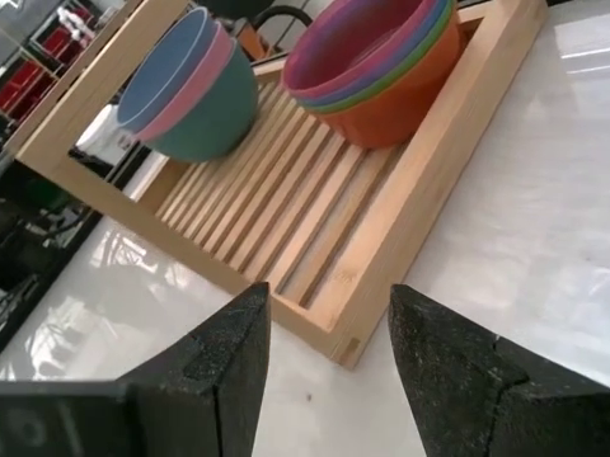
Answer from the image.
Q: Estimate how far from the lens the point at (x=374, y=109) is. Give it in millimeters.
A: About 245mm.
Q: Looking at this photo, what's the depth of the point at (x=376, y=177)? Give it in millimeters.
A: That's 272mm.
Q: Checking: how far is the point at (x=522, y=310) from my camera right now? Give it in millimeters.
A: I'd say 171mm.
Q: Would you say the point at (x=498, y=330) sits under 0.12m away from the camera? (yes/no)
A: No.
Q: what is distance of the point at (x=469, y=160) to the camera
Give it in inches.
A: Roughly 9.2in from the viewpoint.
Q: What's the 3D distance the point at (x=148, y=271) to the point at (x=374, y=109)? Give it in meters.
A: They're about 0.300m apart.
